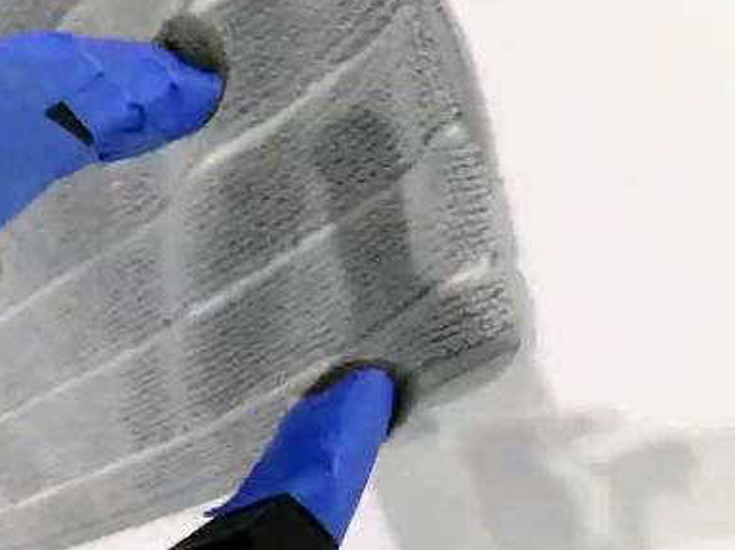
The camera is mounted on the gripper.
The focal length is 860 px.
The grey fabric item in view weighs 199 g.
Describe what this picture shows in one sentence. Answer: Two blue-covered gripper fingers are at a grey striped, folded cloth over a white surface.
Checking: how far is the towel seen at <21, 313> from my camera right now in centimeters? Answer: Roughly 23.3cm
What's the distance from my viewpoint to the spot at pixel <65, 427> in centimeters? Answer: Roughly 23.2cm
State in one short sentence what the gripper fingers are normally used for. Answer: They are used for grasping and holding objects.
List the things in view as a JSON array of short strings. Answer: ["grey striped folded cloth", "two blue gripper fingers", "white surface"]
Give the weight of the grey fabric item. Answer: 199 g
